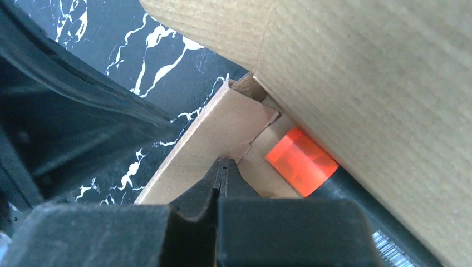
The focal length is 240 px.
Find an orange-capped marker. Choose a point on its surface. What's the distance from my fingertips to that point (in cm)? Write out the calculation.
Where the fingertips would meet: pixel (223, 164), depth: about 14.9 cm
Orange-capped marker: pixel (297, 158), depth: about 13.3 cm
Forward = object depth - fingertip depth = 13.3 - 14.9 = -1.6 cm
Right of the fingertips: about 4.1 cm
Down from the fingertips: about -0.5 cm
Straight-line distance = sqrt(forward^2 + right^2 + down^2) = sqrt((-1.6)^2 + 4.1^2 + (-0.5)^2) = 4.4 cm
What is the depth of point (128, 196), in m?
0.214
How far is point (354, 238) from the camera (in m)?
0.030
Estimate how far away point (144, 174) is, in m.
0.204
